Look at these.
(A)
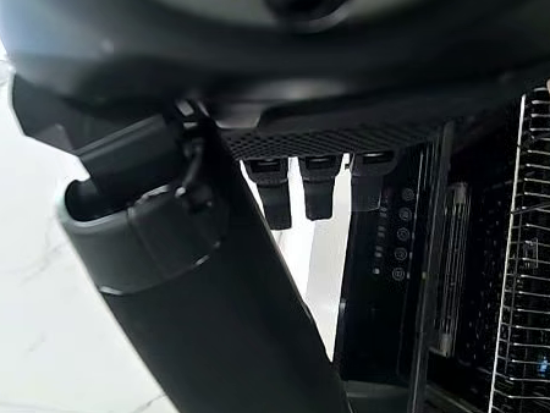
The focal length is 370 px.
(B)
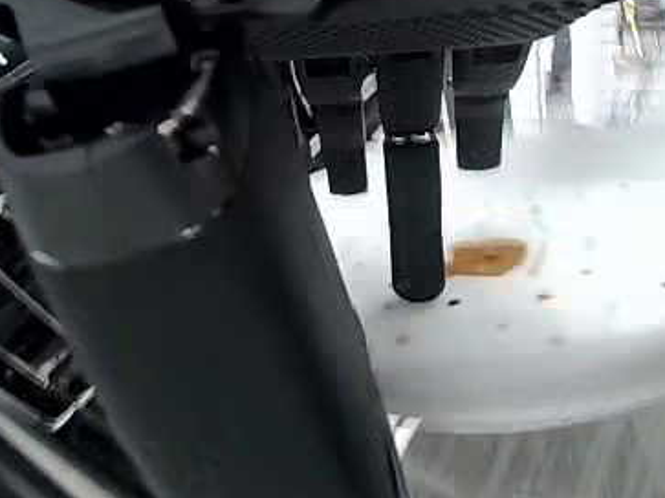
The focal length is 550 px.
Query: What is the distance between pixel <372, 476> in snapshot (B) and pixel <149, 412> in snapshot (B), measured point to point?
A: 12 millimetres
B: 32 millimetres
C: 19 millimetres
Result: B
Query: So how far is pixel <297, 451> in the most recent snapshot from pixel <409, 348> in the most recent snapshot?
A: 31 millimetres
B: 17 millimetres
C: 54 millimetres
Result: C
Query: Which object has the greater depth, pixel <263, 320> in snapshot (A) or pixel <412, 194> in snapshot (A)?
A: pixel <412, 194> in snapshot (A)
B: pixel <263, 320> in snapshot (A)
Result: A
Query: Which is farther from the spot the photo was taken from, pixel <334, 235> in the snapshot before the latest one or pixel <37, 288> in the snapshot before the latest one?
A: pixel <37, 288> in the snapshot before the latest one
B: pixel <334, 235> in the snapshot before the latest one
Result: A
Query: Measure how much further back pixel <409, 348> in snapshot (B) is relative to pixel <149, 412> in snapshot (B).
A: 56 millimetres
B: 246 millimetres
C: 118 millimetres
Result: A
